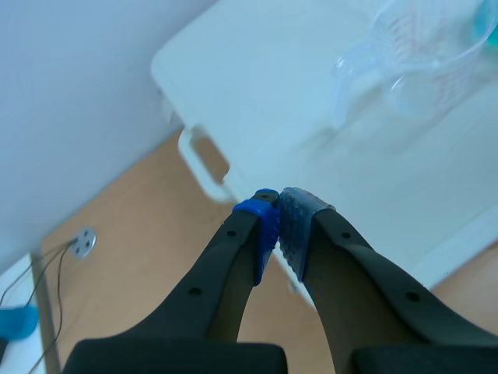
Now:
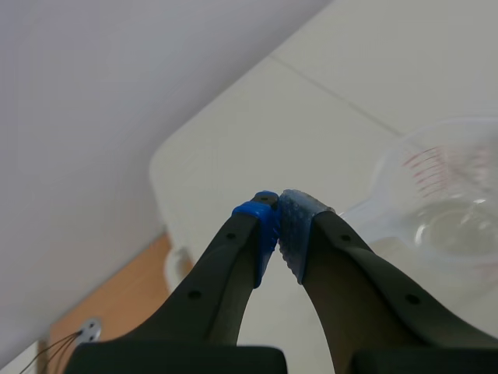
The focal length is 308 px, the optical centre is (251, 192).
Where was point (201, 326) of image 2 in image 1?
on the gripper
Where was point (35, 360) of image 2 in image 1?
[29, 269]
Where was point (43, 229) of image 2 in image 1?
[36, 135]
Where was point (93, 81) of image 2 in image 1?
out of view
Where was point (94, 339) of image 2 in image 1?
[90, 248]
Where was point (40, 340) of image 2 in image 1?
[32, 251]
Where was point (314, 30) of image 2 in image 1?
out of view
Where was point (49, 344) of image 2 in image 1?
[42, 253]
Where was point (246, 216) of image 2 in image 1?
on the gripper
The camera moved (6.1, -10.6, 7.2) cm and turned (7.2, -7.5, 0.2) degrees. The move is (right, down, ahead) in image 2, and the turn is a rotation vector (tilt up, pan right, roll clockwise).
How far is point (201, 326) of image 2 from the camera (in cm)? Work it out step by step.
In image 1: it moves with the camera, so can't triangulate
Depth ~ 6.1 cm
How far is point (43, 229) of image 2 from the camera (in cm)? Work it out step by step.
In image 1: (36, 135)
Lens distortion: small
Corrected for the turn = (36, 135) rotated by (-7.2, 7.5, -0.2) degrees = (94, 178)
Parallax in x = 94 - 43 = 51 px
Pixels from centre = 94 - 251 = -157 px
Depth = (focal length * move right - pixels from centre * move ahead) / parallax = (308 * 6.1 - (-157) * 7.2) / 51 = (1878.8 - (-1130.4)) / 51 = 3009.2 / 51 = 59.0 cm
